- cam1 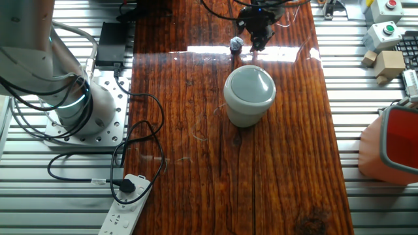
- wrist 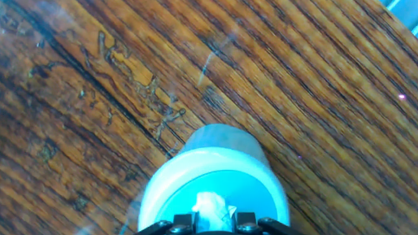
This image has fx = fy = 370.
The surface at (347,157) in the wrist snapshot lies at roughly 42 cm from the camera.
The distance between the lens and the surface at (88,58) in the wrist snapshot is 42 cm.
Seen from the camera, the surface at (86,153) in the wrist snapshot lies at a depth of 46 cm.
